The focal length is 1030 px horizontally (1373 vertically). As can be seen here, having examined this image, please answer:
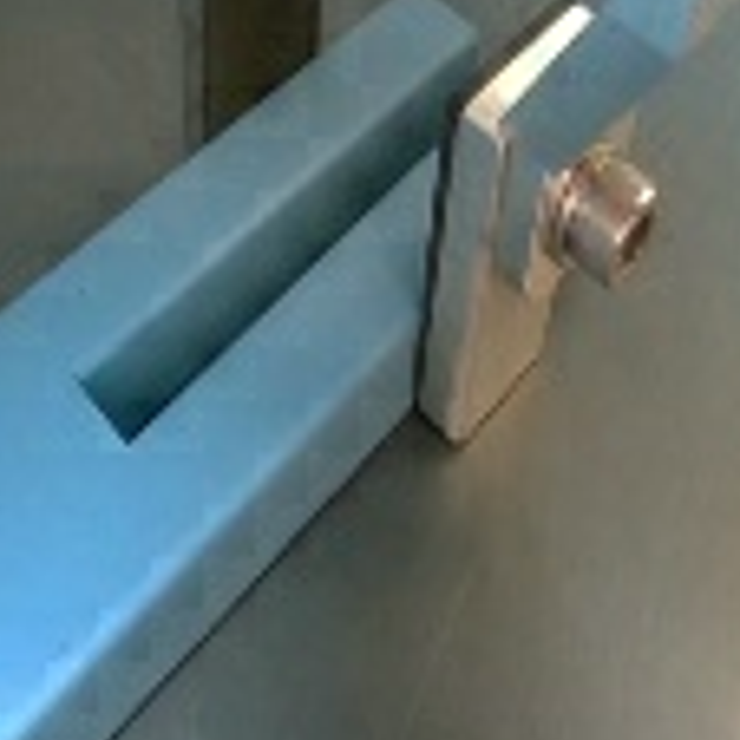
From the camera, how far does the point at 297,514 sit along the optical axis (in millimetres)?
130

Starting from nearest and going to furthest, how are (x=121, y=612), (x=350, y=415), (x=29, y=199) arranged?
(x=121, y=612) < (x=350, y=415) < (x=29, y=199)

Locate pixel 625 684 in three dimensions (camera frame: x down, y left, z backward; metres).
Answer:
(0.028, -0.030, -0.123)

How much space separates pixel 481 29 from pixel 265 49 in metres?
0.045

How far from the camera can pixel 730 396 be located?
0.479ft

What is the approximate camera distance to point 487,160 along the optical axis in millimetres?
119

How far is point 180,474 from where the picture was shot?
126 mm

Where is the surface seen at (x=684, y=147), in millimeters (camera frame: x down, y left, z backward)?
(-27, -50, -171)

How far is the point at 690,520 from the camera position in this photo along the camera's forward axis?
5.32 inches

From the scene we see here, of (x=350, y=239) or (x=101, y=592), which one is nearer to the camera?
(x=101, y=592)

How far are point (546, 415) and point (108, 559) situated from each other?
0.201 ft

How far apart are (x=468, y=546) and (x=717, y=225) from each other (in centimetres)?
6.1

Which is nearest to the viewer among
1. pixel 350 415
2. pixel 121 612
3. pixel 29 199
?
pixel 121 612

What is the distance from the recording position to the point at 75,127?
16.9 cm

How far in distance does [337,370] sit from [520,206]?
1.17 inches

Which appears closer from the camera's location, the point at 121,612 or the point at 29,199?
the point at 121,612

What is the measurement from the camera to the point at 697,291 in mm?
155

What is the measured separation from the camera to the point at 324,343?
137mm

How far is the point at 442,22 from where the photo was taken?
17.4 centimetres

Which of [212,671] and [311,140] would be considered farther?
[311,140]

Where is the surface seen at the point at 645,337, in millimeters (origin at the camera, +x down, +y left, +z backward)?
(-3, -39, -151)
